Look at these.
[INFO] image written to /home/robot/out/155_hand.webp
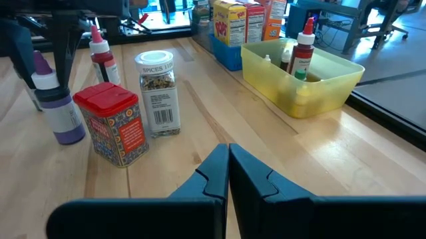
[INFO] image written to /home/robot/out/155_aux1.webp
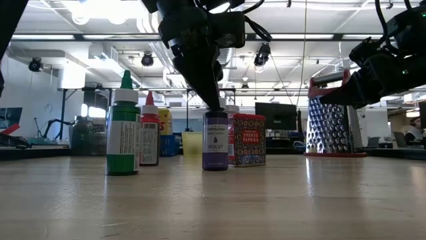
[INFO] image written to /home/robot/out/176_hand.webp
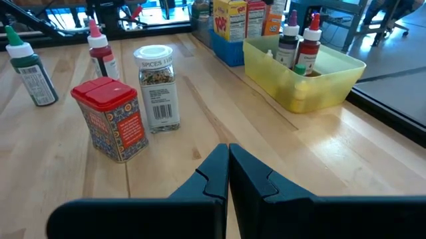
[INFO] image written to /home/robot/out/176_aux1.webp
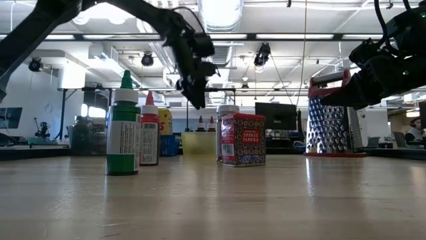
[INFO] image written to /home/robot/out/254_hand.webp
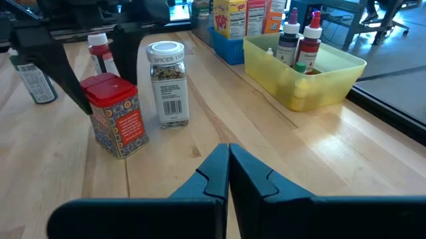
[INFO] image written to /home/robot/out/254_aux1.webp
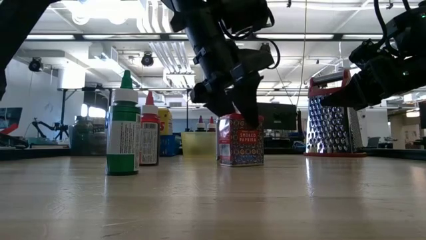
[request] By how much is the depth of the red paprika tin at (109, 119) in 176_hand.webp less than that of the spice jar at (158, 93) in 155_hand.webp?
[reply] 4.2 cm
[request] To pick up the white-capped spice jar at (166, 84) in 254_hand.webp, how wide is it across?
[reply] 4.2 cm
